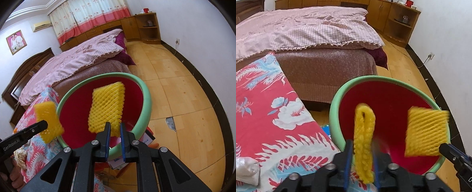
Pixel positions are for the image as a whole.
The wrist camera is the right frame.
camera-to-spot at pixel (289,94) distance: 192 mm
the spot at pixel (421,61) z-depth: 1521 mm
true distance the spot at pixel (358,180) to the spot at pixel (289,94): 171 mm
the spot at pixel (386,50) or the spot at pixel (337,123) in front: the spot at pixel (337,123)
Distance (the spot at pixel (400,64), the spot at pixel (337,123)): 1568 mm
